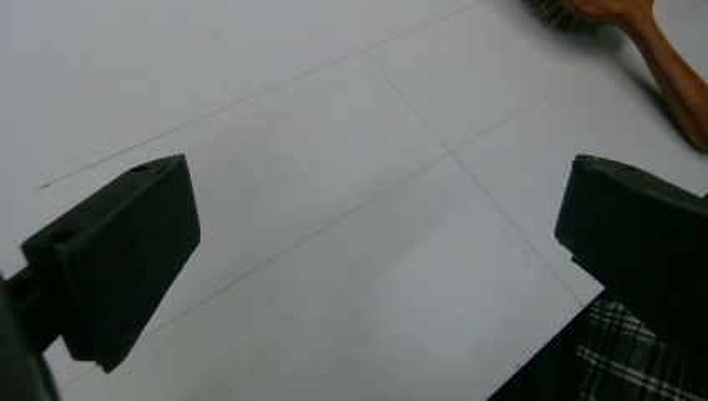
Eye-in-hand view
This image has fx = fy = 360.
Are the camera and the surface at (131, 117) separated by more than 4.1 inches?
A) Yes
B) No
=> A
The surface at (491, 177): more than 4 inches from the lens or not?
A) Yes
B) No
=> A
Which is farther from the spot the photo was taken from, the surface at (535, 15) or the surface at (424, 299)?
A) the surface at (535, 15)
B) the surface at (424, 299)
=> A
The surface at (381, 184) and the surface at (181, 380): which is further from the camera?
A) the surface at (181, 380)
B) the surface at (381, 184)
=> B
Depth reading at the surface at (319, 274)?
A) 6.9 inches
B) 0.9 inches
C) 1.8 inches
D) 3.5 inches
=> A
